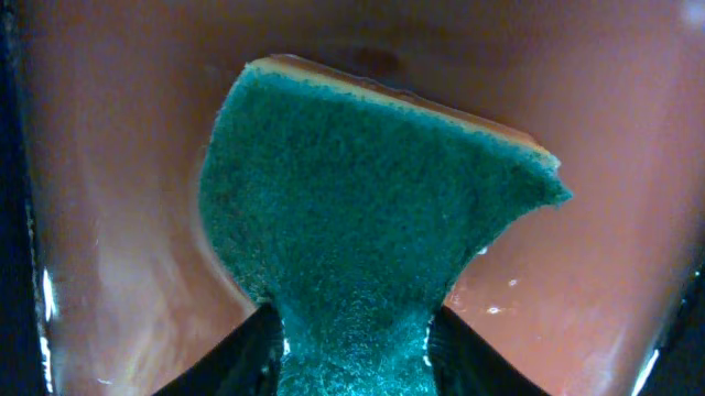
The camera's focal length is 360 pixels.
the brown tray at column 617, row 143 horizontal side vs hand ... right
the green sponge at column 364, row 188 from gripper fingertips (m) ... 0.041
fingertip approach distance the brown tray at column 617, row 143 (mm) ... 18
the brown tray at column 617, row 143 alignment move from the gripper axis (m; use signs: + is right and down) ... 0.069, -0.045
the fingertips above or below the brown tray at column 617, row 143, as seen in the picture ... below
